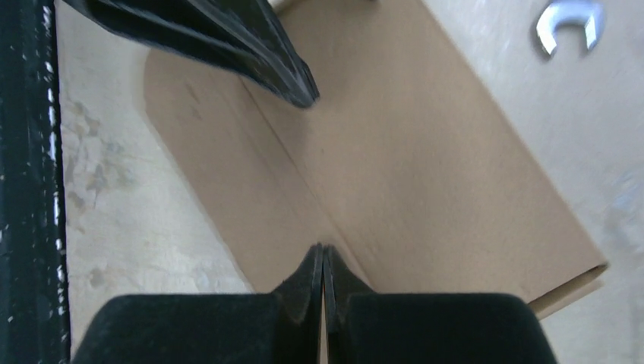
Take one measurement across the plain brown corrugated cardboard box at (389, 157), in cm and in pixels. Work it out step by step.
Actual size ≈ 15.1 cm
Opposite edges: (238, 263), (486, 90)
Size in pixels = √((486 − 238)² + (263 − 90)²) = 302 px
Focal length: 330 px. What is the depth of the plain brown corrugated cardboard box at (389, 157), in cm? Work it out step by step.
Depth = focal length × actual size / size in pixels = 330 × 15.1 / 302 = 16.5 cm
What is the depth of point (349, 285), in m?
0.094
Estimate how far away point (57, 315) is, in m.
0.230
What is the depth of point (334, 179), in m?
0.161
